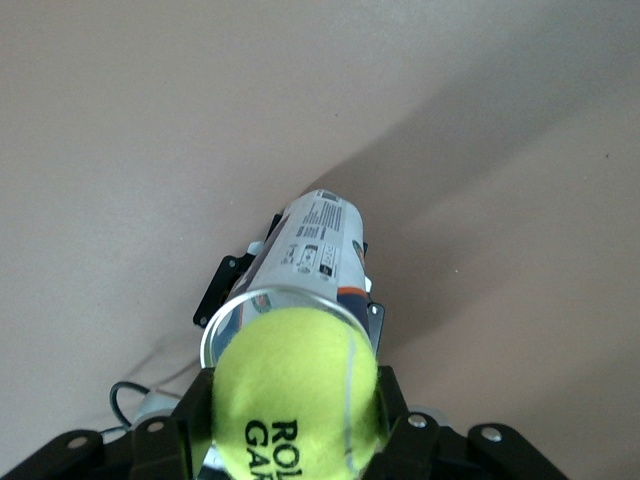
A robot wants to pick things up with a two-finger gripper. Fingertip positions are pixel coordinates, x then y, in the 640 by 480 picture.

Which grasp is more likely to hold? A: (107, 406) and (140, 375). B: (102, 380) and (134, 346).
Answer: A

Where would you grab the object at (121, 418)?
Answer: [[110, 378], [145, 412]]

